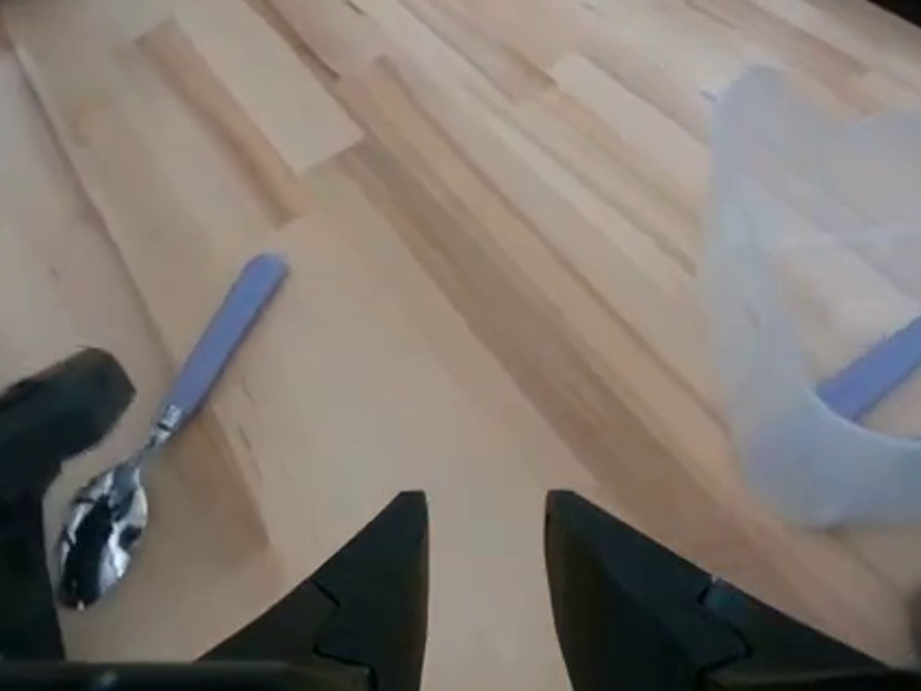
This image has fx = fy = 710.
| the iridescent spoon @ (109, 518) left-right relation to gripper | left |
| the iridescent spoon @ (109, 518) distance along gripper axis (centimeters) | 14 |
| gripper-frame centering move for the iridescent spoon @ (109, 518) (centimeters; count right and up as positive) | [-13, -8] |
